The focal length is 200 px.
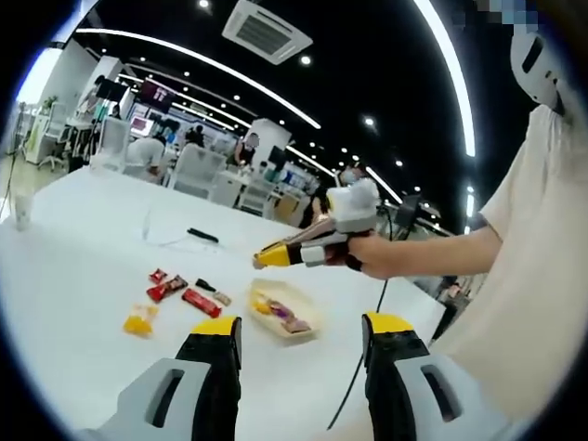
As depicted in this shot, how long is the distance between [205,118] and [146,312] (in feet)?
20.262

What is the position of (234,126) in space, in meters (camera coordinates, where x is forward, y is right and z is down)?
(5.183, -1.765, -2.775)

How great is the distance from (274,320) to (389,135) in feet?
14.129

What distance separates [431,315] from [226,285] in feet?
3.778

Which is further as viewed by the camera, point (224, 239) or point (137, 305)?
point (224, 239)

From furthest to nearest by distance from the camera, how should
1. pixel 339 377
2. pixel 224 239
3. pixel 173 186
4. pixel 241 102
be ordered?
1. pixel 241 102
2. pixel 173 186
3. pixel 224 239
4. pixel 339 377

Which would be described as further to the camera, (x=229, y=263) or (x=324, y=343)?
(x=229, y=263)

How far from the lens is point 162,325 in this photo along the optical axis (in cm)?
24.1

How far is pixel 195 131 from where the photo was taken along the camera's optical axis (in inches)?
171.09

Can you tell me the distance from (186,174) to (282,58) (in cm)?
186.8

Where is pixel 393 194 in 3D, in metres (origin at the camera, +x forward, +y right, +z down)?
(5.201, 2.890, -0.771)

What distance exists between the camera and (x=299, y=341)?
0.373 m

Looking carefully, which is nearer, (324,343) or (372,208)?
(372,208)

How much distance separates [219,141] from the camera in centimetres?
509.5

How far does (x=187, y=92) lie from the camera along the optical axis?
446.5 cm

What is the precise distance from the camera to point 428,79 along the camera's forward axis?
5.443 feet

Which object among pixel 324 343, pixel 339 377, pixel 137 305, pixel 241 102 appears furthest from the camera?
pixel 241 102

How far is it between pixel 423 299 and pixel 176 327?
1.502 m

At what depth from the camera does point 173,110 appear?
15.030 feet

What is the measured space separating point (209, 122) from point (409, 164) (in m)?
5.649

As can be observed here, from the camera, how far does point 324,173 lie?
529.4 centimetres

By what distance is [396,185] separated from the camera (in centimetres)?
524.9

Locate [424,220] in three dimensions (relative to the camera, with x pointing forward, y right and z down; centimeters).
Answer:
(474.5, 373.8, -2.0)
